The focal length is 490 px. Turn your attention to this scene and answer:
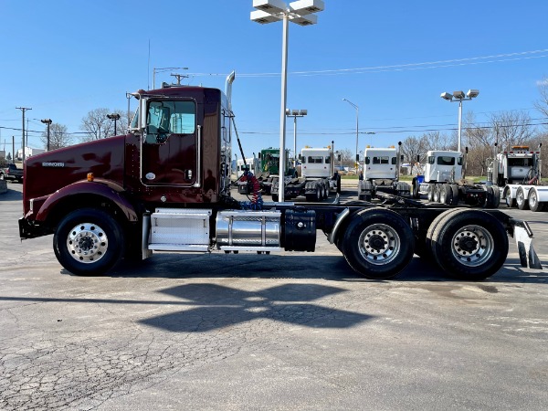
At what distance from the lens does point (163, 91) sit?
8.26 m

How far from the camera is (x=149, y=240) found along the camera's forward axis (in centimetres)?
832

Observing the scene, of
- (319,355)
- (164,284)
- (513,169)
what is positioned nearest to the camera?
(319,355)

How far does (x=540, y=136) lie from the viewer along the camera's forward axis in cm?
6353

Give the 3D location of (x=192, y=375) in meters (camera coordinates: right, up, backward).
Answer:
(-0.70, -1.46, -4.20)

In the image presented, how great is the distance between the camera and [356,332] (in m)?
5.41

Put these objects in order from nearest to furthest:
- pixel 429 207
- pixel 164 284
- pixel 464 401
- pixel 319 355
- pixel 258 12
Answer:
pixel 464 401
pixel 319 355
pixel 164 284
pixel 429 207
pixel 258 12

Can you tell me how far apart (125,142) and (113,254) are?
1915 mm

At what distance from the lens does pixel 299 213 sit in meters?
8.55

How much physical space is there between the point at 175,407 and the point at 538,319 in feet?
15.4

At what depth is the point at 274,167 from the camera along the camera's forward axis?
37031 mm

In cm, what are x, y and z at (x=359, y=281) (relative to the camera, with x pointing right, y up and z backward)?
(140, -125, -805)

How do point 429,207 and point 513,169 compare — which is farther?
point 513,169

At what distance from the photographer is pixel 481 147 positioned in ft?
225

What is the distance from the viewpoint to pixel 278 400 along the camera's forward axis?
12.3 feet

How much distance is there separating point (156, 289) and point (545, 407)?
519cm

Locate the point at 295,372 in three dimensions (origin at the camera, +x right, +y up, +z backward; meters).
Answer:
(0.19, -1.47, -4.30)

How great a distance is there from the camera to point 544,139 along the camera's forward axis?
62.6 meters

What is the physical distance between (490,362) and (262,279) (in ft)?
13.4

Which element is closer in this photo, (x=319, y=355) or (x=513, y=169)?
(x=319, y=355)

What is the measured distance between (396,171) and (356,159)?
4.31 metres

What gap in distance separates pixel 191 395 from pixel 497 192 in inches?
876

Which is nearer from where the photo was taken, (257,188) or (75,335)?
(75,335)
